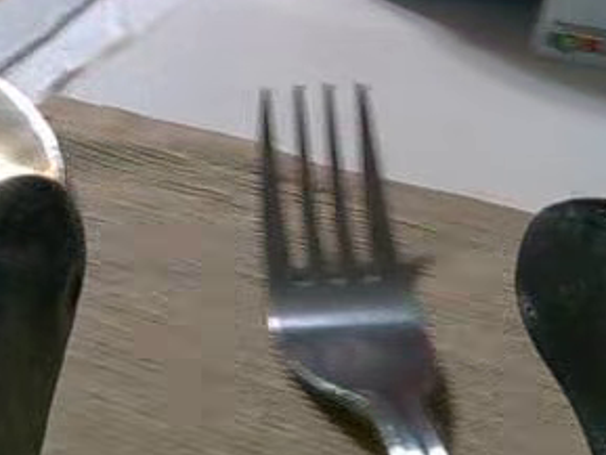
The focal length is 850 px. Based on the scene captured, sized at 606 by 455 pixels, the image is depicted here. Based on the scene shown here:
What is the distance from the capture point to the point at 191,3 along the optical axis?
0.827 ft

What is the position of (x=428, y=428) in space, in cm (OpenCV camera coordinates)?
(1.9, 3.0, 13.0)

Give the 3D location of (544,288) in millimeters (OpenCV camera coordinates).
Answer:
(28, 7, 101)

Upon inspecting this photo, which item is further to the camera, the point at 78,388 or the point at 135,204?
the point at 135,204

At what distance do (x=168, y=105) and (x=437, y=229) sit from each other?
7.2 cm

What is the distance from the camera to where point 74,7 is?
0.790 feet

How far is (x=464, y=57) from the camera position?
238mm

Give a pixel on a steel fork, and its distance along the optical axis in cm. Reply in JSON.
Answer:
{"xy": [351, 298], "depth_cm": 15.1}

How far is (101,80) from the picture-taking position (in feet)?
0.682

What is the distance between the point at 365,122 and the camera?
203mm

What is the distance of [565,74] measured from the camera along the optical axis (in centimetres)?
23.5

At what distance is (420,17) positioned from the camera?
10.15 inches

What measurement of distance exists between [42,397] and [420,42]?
181 mm

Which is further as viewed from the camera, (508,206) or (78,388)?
(508,206)

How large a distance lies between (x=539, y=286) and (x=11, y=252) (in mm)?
60

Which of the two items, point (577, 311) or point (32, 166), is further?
point (32, 166)

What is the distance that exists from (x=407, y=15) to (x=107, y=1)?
0.299 ft

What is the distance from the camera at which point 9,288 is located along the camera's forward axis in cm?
7.6
